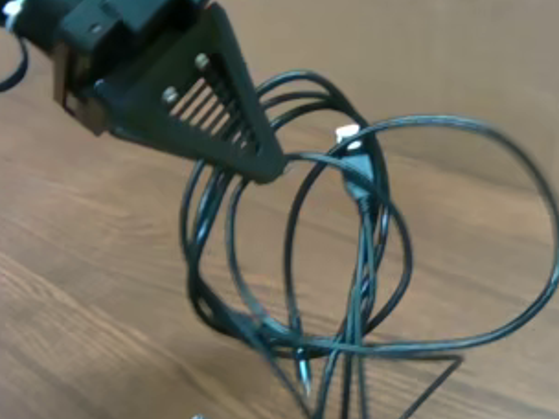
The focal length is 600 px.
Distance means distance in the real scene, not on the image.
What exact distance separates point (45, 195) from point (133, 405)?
1.243 ft

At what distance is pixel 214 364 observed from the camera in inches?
20.61

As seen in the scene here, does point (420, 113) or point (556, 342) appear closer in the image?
point (556, 342)

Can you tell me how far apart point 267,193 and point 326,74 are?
0.572 ft

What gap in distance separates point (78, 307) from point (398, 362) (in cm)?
32.3

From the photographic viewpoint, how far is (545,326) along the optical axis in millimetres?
494

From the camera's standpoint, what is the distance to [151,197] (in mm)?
752

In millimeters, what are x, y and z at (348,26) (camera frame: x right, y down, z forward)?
(82, -212, 703)

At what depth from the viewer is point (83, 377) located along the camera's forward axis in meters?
0.537

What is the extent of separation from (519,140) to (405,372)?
11.73 inches

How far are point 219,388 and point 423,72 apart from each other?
40.4cm

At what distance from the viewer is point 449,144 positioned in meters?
0.687

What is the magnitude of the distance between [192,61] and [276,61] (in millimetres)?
563

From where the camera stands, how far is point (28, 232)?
0.729 meters

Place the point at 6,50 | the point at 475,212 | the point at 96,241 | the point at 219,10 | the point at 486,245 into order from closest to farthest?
1. the point at 219,10
2. the point at 486,245
3. the point at 475,212
4. the point at 96,241
5. the point at 6,50

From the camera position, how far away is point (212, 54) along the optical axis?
0.885ft

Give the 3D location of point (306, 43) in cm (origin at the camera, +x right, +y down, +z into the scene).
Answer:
(3.6, -20.6, 76.0)

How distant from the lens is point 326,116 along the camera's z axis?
800mm

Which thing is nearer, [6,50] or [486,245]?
[486,245]

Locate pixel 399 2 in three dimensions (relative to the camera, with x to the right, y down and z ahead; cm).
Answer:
(13.1, -22.1, 64.2)

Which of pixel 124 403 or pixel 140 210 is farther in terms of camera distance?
pixel 140 210

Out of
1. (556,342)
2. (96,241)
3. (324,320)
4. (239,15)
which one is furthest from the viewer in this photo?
(239,15)

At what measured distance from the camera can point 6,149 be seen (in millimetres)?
903
